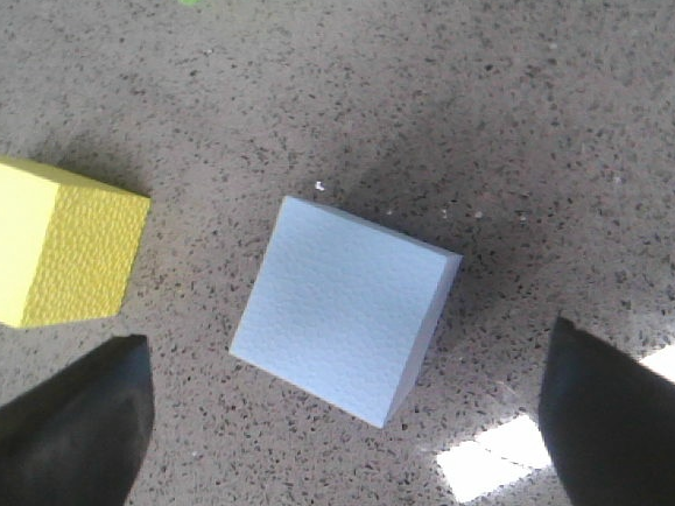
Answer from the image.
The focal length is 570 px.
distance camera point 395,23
24.9cm
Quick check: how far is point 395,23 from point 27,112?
20.1cm
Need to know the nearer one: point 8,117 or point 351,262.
point 351,262
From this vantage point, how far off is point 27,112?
30.7cm
